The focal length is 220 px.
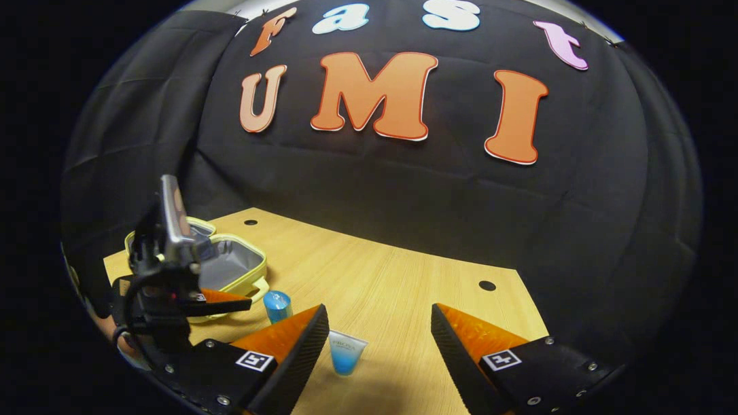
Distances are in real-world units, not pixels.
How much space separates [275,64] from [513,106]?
80.2cm

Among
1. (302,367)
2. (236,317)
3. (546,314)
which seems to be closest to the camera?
(302,367)

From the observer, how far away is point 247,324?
0.299m

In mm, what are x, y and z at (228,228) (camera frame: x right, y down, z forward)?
(-506, 82, 663)

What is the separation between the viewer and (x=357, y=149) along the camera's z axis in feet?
1.953

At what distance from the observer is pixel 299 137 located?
64.6 centimetres

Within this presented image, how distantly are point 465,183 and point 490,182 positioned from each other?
7.0cm

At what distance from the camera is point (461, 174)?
1.701ft

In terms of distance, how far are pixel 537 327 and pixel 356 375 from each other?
0.403 meters

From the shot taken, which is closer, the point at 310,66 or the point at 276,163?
the point at 310,66

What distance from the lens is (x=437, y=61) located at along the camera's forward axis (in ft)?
1.383

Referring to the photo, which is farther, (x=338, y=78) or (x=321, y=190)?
(x=321, y=190)

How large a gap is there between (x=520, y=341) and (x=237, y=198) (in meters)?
1.060

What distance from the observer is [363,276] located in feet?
1.670

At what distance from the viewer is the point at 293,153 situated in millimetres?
677

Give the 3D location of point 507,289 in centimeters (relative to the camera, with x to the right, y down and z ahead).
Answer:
(36.5, 24.7, 45.5)

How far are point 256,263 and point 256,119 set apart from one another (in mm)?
601

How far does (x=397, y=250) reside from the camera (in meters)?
0.648

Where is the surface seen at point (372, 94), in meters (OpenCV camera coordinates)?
(0.007, -0.347, 0.515)

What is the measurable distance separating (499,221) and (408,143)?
13.58 inches

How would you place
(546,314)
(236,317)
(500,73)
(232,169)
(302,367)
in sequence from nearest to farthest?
1. (302,367)
2. (236,317)
3. (500,73)
4. (546,314)
5. (232,169)

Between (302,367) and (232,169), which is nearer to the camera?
(302,367)

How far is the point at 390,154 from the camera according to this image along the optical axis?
56.8 cm
